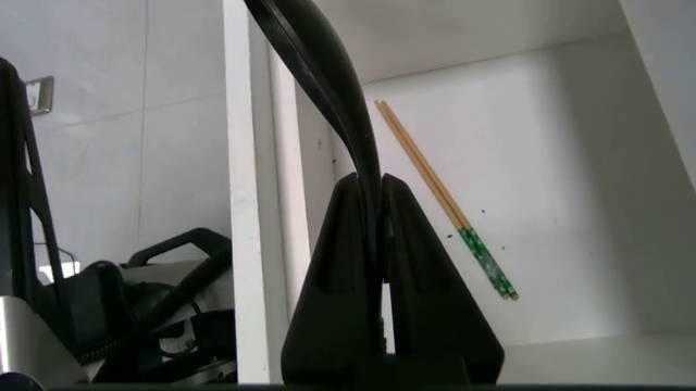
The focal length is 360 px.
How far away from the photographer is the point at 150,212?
2.733 ft

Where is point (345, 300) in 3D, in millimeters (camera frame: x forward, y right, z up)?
(76, 0, -22)

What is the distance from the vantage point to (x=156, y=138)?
87.6 centimetres

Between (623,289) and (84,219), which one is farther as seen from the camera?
(84,219)

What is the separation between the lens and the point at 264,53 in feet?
0.763

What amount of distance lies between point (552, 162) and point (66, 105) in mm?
1159

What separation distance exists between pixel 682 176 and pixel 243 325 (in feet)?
1.253

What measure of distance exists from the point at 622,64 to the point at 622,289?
217 mm

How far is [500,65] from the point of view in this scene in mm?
371

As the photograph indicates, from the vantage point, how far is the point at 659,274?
298 millimetres

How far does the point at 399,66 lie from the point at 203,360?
50.1 cm

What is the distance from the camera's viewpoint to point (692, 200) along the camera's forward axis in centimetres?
30.4

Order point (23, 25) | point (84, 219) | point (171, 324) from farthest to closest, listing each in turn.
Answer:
point (23, 25) → point (84, 219) → point (171, 324)

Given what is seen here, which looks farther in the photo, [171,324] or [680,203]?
[171,324]

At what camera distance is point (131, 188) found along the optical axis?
2.816 feet

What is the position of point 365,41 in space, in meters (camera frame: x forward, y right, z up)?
(0.298, 0.017, 0.129)

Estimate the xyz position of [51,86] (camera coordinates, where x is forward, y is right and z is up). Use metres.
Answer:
(0.980, -0.817, 0.303)

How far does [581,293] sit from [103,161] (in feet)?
3.344

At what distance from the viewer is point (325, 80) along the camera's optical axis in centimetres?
8.3

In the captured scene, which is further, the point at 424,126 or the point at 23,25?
the point at 23,25

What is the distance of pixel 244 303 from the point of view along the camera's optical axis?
0.611 feet

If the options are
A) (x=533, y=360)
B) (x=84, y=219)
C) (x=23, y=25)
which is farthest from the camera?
(x=23, y=25)

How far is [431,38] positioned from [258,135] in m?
0.187
